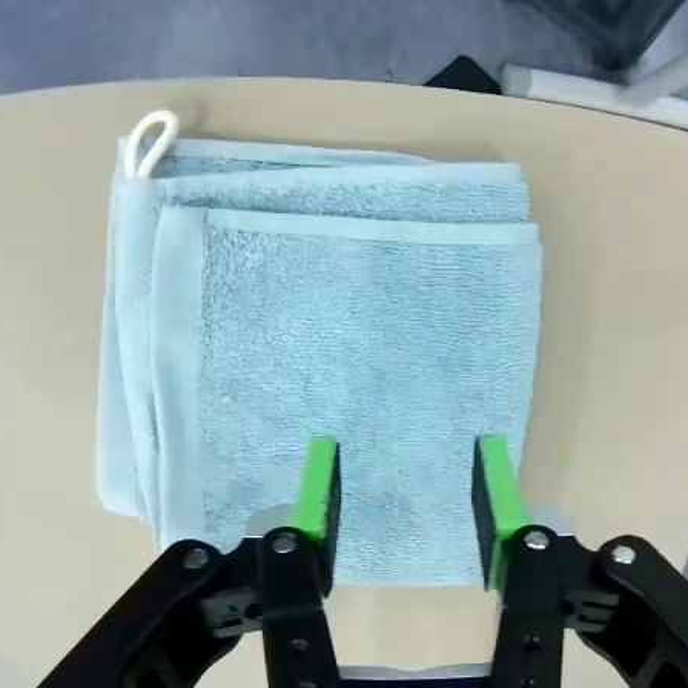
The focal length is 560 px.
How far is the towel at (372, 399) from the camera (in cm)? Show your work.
Actual size ≈ 15.1 cm
Edge pixels: (154, 388), (528, 407)
Size in pixels = √((528 - 154)² + (407 - 388)²) = 374 px
Distance = focal length · actual size / size in pixels = 560 · 15.1 / 374 = 22.6 cm
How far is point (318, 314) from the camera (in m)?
0.210
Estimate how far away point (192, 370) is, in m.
0.210
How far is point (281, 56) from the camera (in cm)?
104.6
